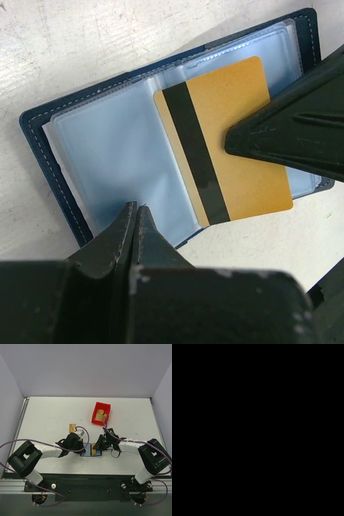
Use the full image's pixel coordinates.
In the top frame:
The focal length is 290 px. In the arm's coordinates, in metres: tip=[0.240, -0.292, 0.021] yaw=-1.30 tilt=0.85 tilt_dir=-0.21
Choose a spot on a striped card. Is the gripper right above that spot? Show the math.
Striped card: at (231, 179)
Where the gripper would land: (130, 207)
Gap right in the image ≈ 0.048 m
Gap up in the image ≈ 0.016 m
Image right, in the arm's axes = (cos(yaw), sin(yaw)) = (cos(-1.30), sin(-1.30)) = (0.267, -0.964)
Image up, in the arm's axes = (-sin(yaw), cos(yaw)) = (0.964, 0.267)
Move = gap right * image right + gap up * image up = 0.048 * (0.267, -0.964) + 0.016 * (0.964, 0.267) = (0.028, -0.042) m
Target = tip + move = (0.240, -0.292) + (0.028, -0.042) = (0.268, -0.334) m
Distance to move = sqrt(0.028^2 + (-0.042)^2) = 0.050 m
Lined up (within 0.02 m)? 0.050 >= 0.02, so no
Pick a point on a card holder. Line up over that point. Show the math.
Card holder: at (105, 145)
Where the gripper would land: (130, 207)
Gap right in the image ≈ -0.017 m
Gap up in the image ≈ 0.034 m
Image right, in the arm's axes = (cos(yaw), sin(yaw)) = (cos(-1.30), sin(-1.30)) = (0.267, -0.964)
Image up, in the arm's axes = (-sin(yaw), cos(yaw)) = (0.964, 0.267)
Move = gap right * image right + gap up * image up = -0.017 * (0.267, -0.964) + 0.034 * (0.964, 0.267) = (0.028, 0.025) m
Target = tip + move = (0.240, -0.292) + (0.028, 0.025) = (0.268, -0.267) m
Distance to move = sqrt(0.028^2 + 0.025^2) = 0.038 m
Lined up already (within 0.02 m)? 0.038 >= 0.02, so no
